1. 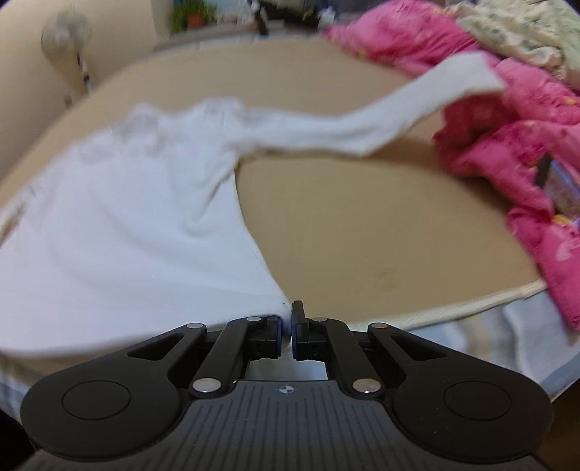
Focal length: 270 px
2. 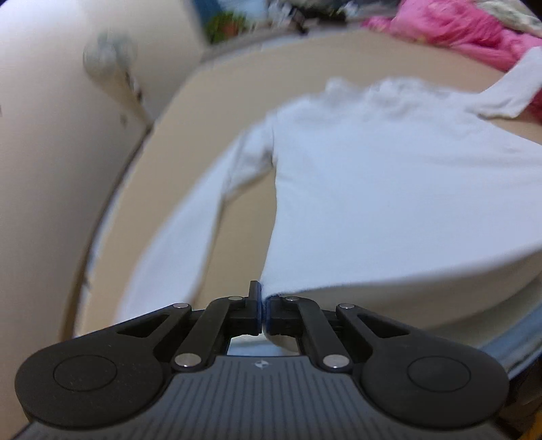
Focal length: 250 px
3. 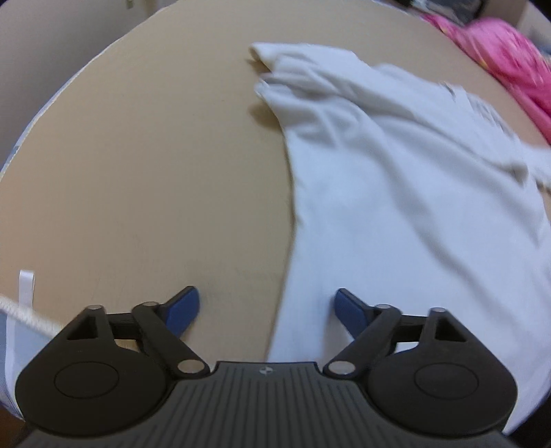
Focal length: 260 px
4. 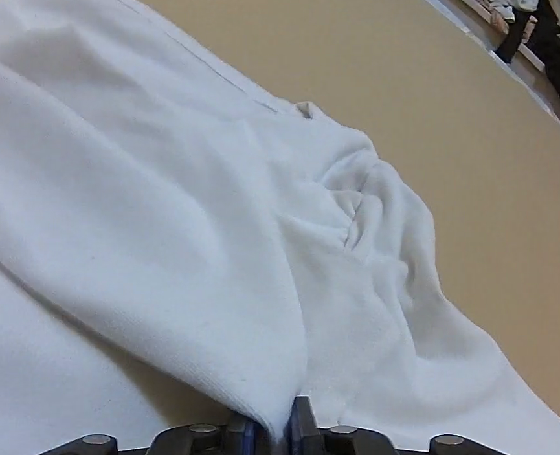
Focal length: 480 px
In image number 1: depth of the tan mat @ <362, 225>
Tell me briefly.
I'd say 12.4 in.
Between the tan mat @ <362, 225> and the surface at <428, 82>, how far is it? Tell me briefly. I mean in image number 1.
It's about 10.7 in.
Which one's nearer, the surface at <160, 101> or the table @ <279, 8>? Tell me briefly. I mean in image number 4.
Looks like the surface at <160, 101>.
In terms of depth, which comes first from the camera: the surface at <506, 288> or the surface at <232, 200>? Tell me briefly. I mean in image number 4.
Going with the surface at <232, 200>.
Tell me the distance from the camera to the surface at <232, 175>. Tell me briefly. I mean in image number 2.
15.9 in, roughly.
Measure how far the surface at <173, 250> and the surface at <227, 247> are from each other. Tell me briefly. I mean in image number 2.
It's about 3.3 in.
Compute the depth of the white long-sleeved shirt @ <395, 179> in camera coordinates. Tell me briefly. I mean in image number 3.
Around 6.8 in.
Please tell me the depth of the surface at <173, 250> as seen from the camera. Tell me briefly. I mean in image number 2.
The camera is 13.3 in from the surface at <173, 250>.
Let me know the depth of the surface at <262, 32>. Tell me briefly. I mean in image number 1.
Estimated at 58.7 in.
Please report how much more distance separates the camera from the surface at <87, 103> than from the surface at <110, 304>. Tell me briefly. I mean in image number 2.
About 40.2 in further away.
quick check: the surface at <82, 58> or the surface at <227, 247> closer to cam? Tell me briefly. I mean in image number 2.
The surface at <227, 247> is the nearer one.
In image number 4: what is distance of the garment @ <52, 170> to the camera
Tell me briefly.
6.1 in.
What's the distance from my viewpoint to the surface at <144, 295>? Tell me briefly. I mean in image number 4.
It's 5.7 in away.
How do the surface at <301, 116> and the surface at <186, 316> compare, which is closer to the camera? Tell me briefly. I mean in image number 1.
I'd say the surface at <186, 316>.
